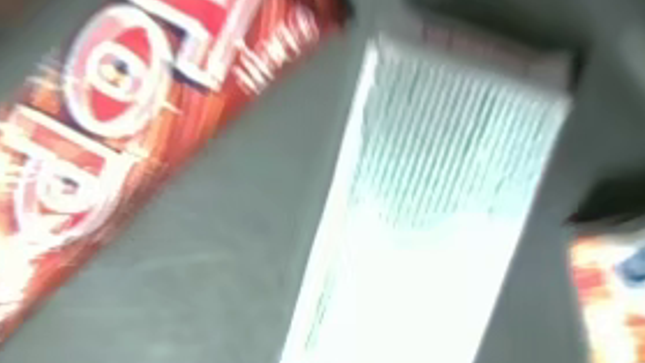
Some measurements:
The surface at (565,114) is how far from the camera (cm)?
Estimated at 19.5 centimeters.

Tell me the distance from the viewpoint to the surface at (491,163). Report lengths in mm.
It's roughly 196 millimeters from the lens.

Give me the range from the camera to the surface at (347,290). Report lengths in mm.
Somewhere near 207 millimeters.

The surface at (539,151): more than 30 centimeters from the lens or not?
no

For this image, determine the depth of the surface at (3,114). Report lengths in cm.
The depth is 20.2 centimeters.

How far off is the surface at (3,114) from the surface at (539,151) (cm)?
Straight line: 14.0 centimeters.

